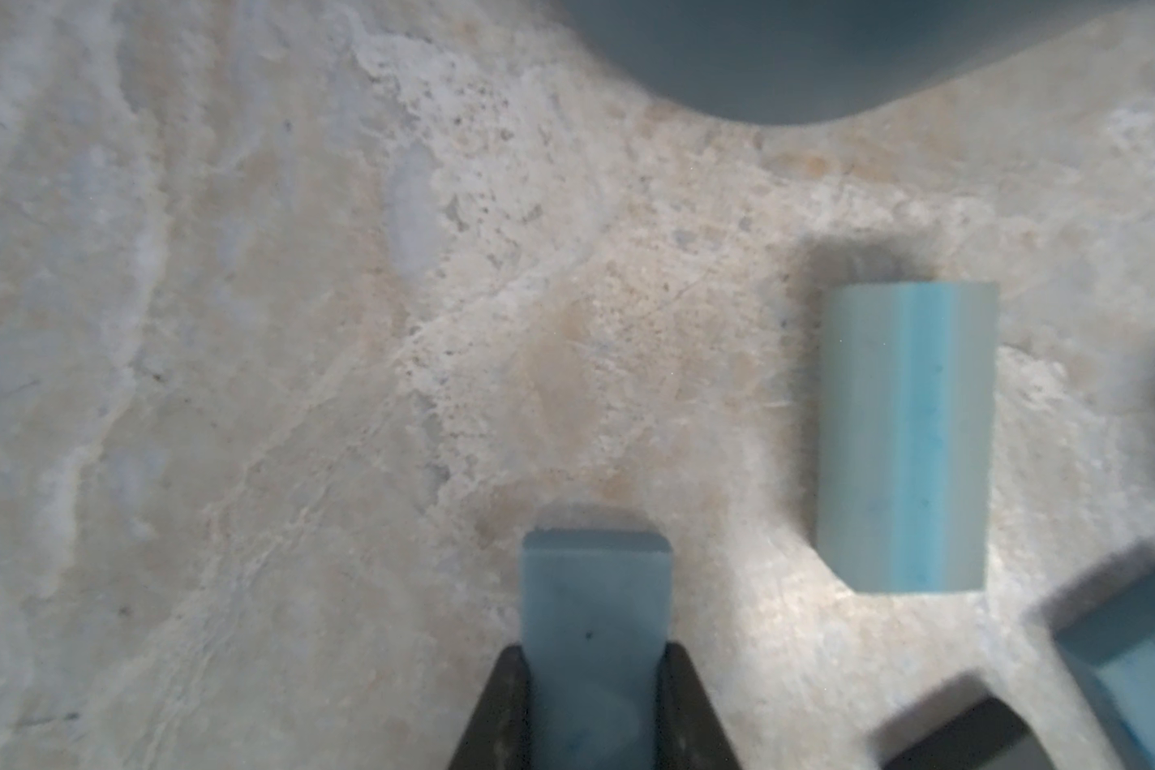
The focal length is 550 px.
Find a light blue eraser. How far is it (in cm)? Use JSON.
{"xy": [906, 337], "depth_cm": 8.0}
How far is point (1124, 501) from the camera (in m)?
0.10
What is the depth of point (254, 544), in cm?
9.6
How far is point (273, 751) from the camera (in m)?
0.10
